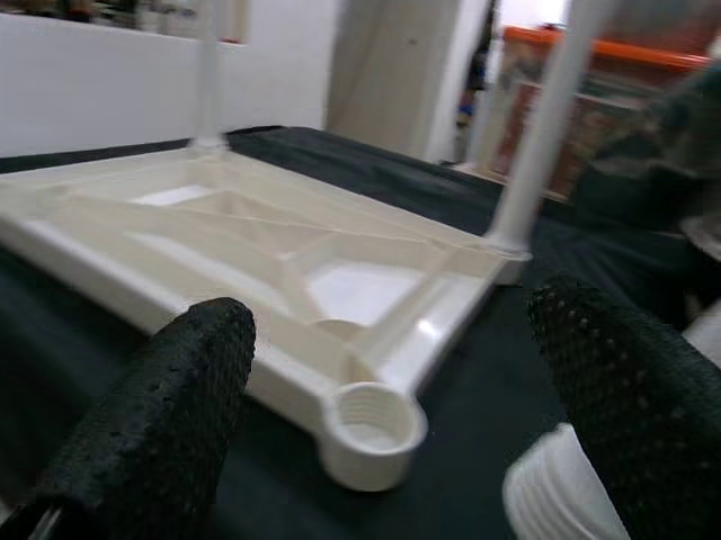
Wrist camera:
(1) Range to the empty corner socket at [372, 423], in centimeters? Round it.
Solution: approximately 25cm
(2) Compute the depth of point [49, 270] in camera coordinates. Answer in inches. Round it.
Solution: approximately 14in
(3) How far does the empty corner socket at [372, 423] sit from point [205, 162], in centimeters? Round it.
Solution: approximately 46cm
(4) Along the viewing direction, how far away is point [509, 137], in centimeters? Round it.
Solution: approximately 91cm
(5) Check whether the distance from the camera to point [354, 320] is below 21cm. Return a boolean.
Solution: false
